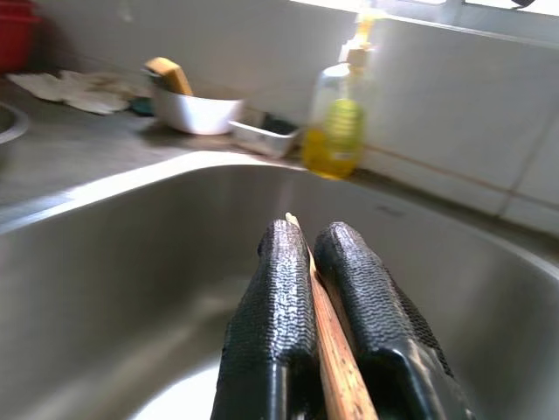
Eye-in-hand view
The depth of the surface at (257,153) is 0.461 m.
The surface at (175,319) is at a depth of 0.425 m.
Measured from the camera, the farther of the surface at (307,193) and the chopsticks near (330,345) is the surface at (307,193).
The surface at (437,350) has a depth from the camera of 0.060 m.
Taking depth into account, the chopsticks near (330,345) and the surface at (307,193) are 0.390 m apart.
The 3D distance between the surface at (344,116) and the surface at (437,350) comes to 0.364 m.
